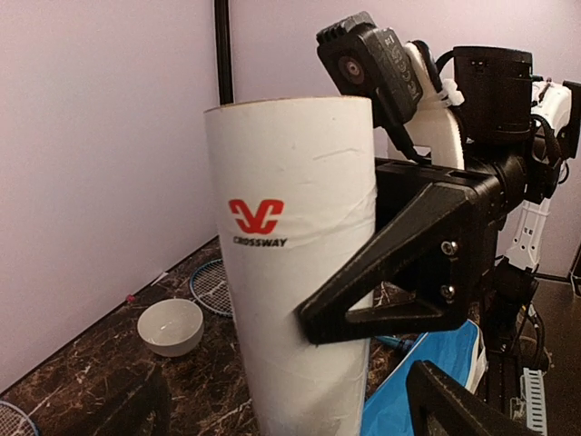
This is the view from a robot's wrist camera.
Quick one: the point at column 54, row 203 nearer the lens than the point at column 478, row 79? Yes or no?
no
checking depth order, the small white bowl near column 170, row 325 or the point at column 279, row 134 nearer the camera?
the point at column 279, row 134
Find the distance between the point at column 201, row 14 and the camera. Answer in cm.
approximately 70.1 centimeters
